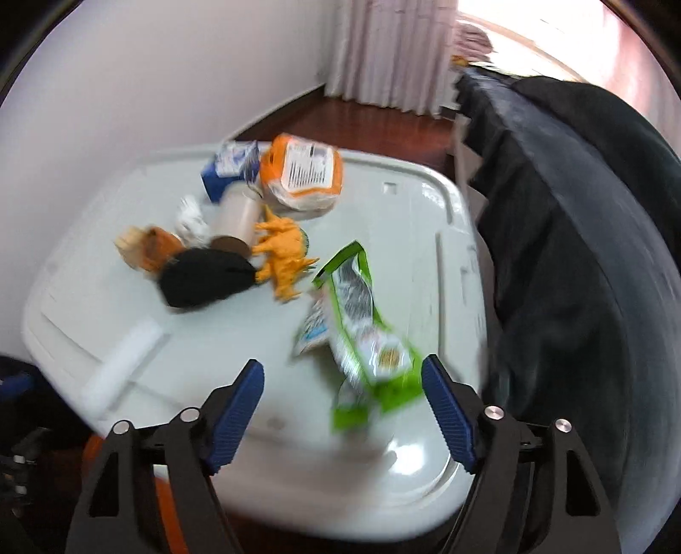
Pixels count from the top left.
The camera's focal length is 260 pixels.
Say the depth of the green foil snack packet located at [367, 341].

160 millimeters

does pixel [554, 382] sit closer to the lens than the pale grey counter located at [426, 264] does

yep

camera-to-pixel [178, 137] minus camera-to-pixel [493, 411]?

595 millimeters

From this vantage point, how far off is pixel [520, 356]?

157 millimeters

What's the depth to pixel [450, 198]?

317 millimeters

